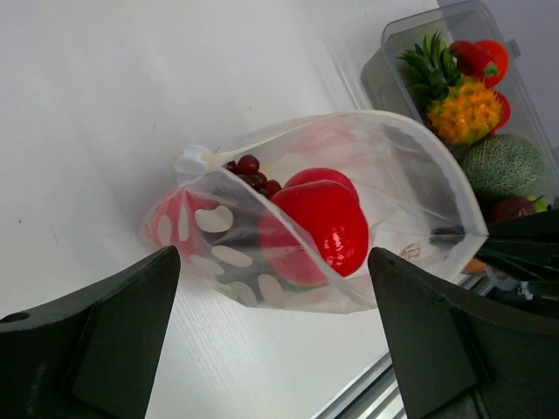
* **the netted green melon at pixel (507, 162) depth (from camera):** 0.512 m.
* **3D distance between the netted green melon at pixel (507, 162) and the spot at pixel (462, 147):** 0.077 m.
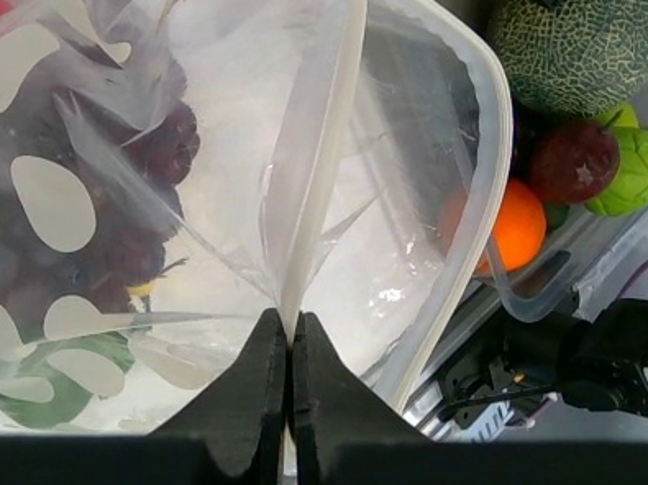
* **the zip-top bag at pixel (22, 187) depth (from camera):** 0.208 m.
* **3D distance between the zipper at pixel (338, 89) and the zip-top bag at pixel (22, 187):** 0.124 m.
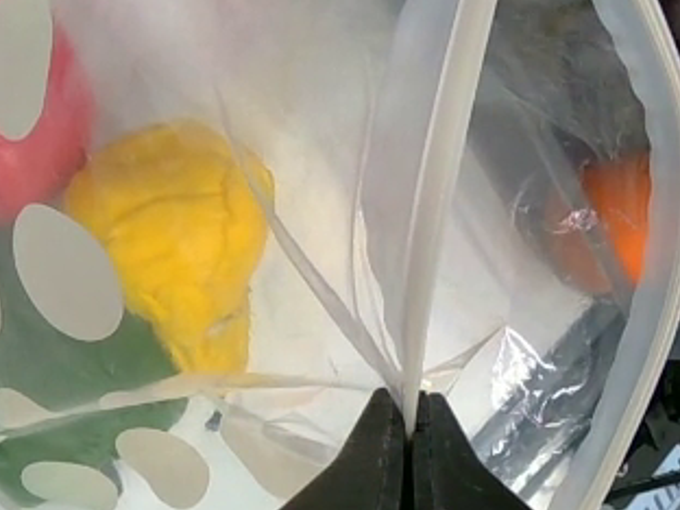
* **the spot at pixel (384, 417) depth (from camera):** 0.125 m.
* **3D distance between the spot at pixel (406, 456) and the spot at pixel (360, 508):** 0.023 m.
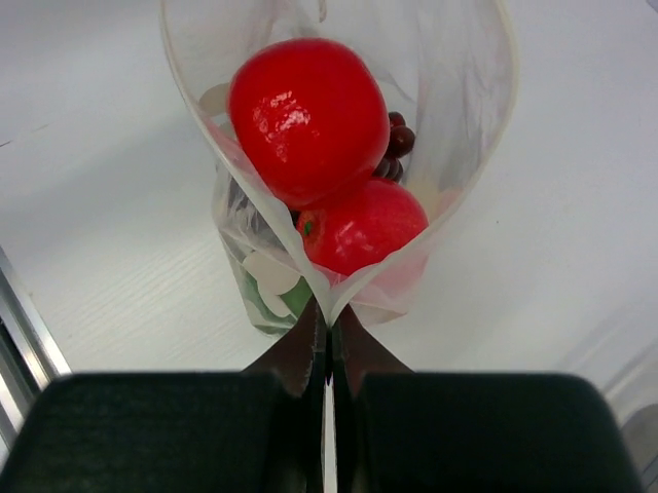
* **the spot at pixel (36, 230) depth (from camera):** 0.342 m.
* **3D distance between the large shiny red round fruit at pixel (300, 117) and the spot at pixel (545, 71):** 0.377 m.
